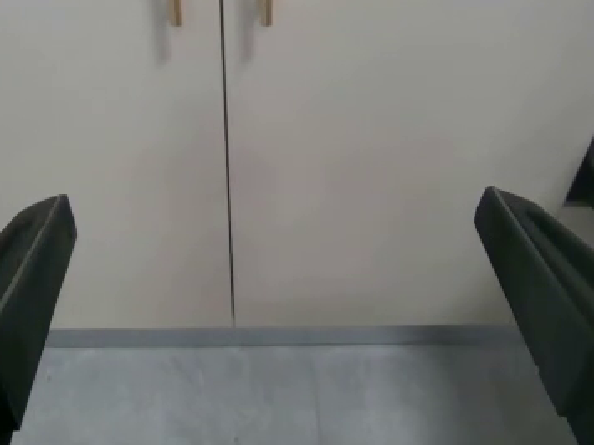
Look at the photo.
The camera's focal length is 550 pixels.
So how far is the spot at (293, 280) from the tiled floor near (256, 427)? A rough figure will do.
The 3D distance between the spot at (293, 280) and the tiled floor near (256, 427) comes to 23 cm.
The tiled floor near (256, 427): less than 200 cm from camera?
yep
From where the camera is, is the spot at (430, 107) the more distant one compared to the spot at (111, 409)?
nope
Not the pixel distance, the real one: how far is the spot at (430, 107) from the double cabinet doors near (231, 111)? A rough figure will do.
The Euclidean distance from the spot at (430, 107) to the double cabinet doors near (231, 111) measures 21 cm.
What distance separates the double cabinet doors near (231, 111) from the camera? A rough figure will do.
From the lens, the double cabinet doors near (231, 111) is about 58 cm away.
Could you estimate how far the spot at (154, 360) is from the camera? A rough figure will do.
The spot at (154, 360) lies at roughly 86 cm from the camera.
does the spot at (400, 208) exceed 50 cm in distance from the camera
yep
